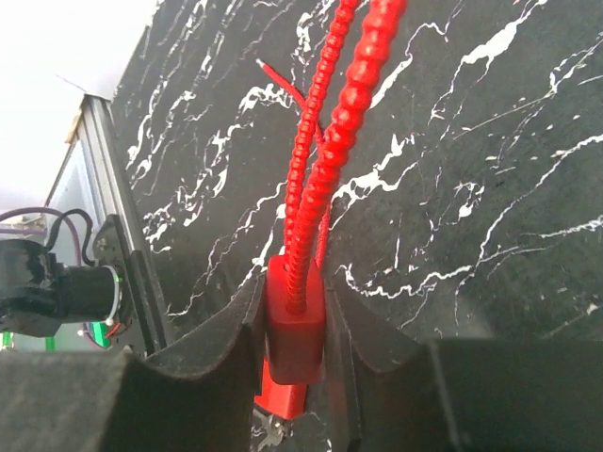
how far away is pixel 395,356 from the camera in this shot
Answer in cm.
7.3 cm

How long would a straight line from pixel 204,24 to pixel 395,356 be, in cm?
41.3 cm

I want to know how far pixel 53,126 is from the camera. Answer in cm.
62.3 cm

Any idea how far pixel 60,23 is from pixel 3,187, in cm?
31.1 cm

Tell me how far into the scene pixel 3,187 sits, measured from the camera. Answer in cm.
67.0 cm

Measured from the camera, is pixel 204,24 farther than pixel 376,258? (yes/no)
yes

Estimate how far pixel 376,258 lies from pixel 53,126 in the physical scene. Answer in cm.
59.6 cm

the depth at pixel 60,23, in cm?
51.6 cm

